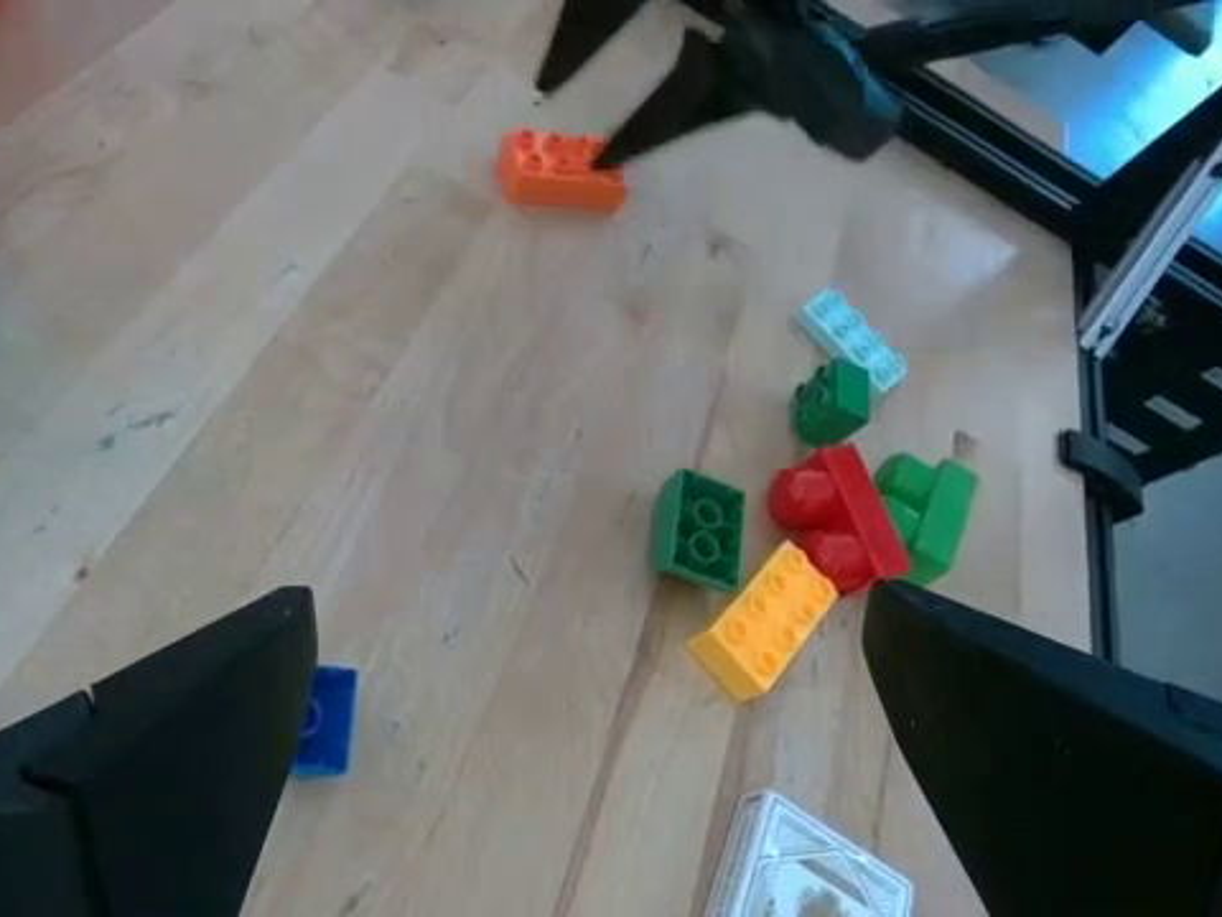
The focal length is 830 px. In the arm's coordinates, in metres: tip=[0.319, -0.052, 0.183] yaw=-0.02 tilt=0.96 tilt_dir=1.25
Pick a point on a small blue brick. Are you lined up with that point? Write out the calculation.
Small blue brick: at (329, 722)
Where the gripper would land if lowered vertically: (313, 816)
Error right in the picture ≈ -0.002 m
Error up in the picture ≈ 0.024 m
Picture right, in the arm's axes = (cos(yaw), sin(yaw)) = (cos(-0.02), sin(-0.02)) = (1.000, -0.020)
Picture up, in the arm's axes = (-sin(yaw), cos(yaw)) = (0.020, 1.000)
Move = error right · picture right + error up · picture up = -0.002 · (1.000, -0.020) + 0.024 · (0.020, 1.000) = (-0.002, 0.024) m
Target = tip + move = (0.319, -0.052) + (-0.002, 0.024) = (0.317, -0.028) m
Length of the move = √((-0.002)² + 0.024²) = 0.024 m
Lined up (within 0.02 m)? 0.024 ≥ 0.02, so no
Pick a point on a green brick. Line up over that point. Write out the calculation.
Green brick: at (696, 526)
Where the gripper would land if lowered vertically: (313, 816)
Error right in the picture ≈ 0.137 m
Error up in the picture ≈ 0.114 m
Picture right, in the arm's axes = (cos(yaw), sin(yaw)) = (cos(-0.02), sin(-0.02)) = (1.000, -0.020)
Picture up, in the arm's axes = (-sin(yaw), cos(yaw)) = (0.020, 1.000)
Move = error right · picture right + error up · picture up = 0.137 · (1.000, -0.020) + 0.114 · (0.020, 1.000) = (0.139, 0.111) m
Target = tip + move = (0.319, -0.052) + (0.139, 0.111) = (0.458, 0.059) m
Length of the move = √(0.139² + 0.111²) = 0.178 m
Lined up before the move (within 0.02 m)? 0.178 ≥ 0.02, so no
